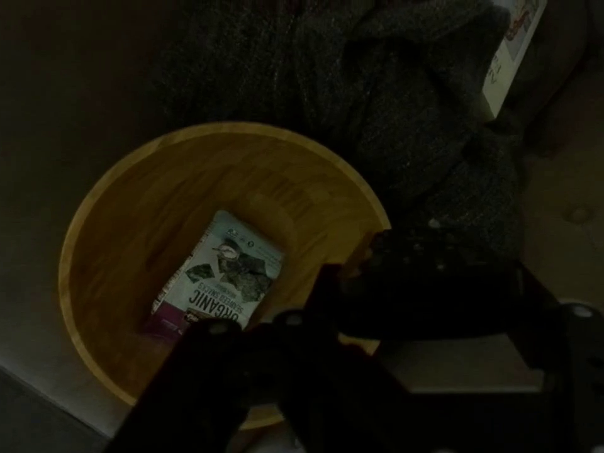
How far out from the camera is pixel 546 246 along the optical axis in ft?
1.587

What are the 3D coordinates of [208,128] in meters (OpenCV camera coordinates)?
(-0.069, -0.073, 0.349)

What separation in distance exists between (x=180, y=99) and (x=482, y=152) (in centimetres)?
28.3

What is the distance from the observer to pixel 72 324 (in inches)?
15.16

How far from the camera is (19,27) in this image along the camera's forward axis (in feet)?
1.540

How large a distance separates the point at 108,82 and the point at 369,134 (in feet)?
0.914

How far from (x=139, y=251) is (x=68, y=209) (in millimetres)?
100

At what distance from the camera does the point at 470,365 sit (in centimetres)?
45.6

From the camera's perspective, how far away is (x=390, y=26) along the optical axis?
330 mm

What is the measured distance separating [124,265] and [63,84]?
0.632 ft

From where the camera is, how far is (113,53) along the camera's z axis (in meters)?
0.479

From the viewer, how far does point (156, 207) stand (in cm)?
45.4

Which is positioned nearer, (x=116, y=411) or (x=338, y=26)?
(x=338, y=26)

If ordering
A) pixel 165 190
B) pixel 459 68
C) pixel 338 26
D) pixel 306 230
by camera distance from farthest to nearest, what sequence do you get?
pixel 306 230 → pixel 165 190 → pixel 459 68 → pixel 338 26

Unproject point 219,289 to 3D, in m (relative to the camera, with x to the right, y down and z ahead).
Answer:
(-0.083, 0.063, 0.473)

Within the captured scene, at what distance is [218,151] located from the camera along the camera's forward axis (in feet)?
1.381

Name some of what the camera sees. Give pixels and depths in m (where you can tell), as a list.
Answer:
- seaweed snack packet (226, 270): 0.474 m
- black remote (433, 283)

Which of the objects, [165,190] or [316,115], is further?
[165,190]
